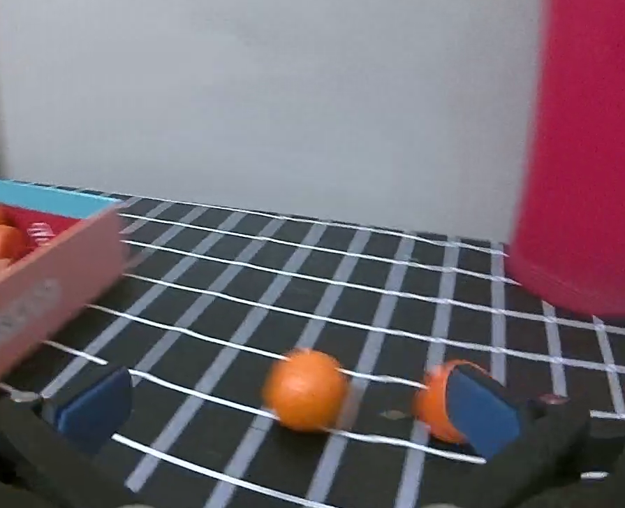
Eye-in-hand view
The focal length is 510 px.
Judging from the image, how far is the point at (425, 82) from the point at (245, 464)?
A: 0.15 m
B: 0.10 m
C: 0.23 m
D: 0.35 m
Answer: D
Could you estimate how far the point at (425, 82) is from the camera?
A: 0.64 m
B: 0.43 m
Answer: B
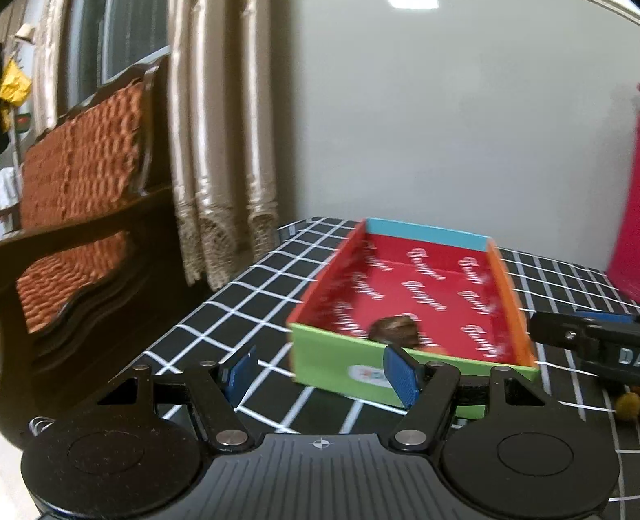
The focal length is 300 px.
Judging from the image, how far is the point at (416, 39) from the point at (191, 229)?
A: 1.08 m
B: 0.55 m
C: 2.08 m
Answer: B
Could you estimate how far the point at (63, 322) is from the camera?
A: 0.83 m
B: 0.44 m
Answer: B
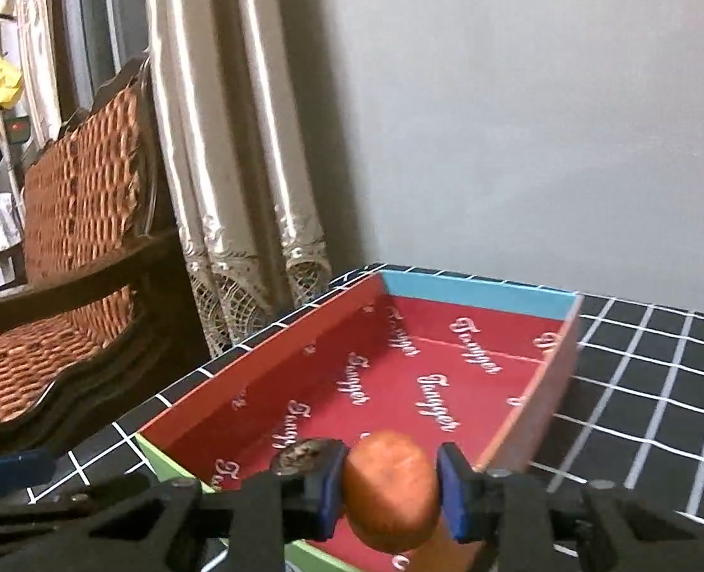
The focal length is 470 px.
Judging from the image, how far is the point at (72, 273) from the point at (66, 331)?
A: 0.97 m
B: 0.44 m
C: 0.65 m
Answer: C
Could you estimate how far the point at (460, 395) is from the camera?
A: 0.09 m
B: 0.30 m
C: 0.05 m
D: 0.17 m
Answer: B
